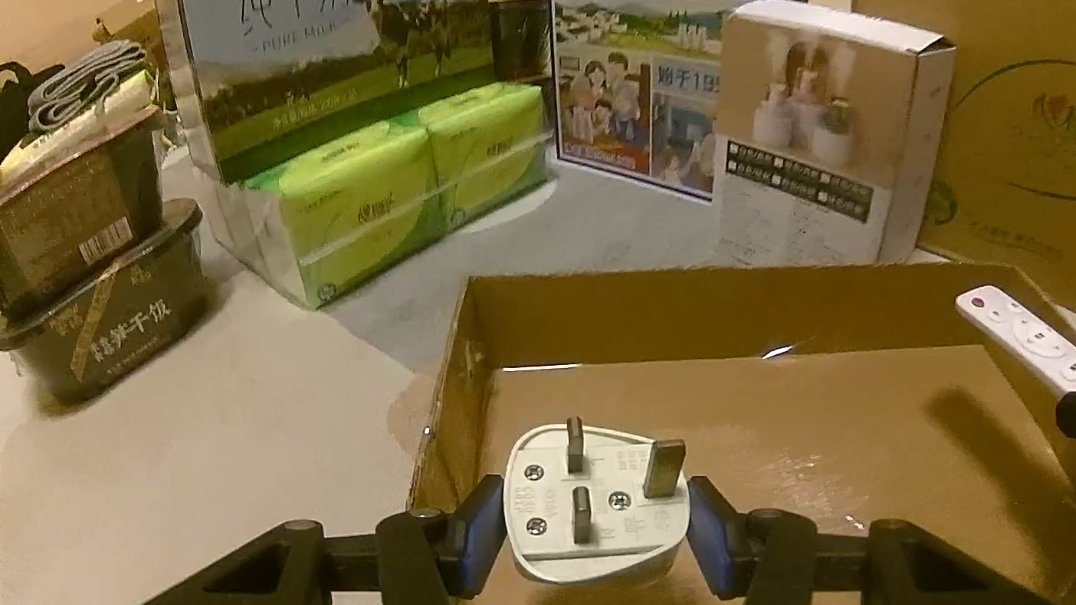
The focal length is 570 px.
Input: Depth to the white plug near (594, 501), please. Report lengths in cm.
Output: It's about 13.7 cm away.
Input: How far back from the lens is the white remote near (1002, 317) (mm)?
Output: Roughly 214 mm from the viewpoint.
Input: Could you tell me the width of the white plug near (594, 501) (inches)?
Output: Around 1.8 in, I'd say.
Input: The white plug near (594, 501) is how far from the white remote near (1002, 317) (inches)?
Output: roughly 8.2 in
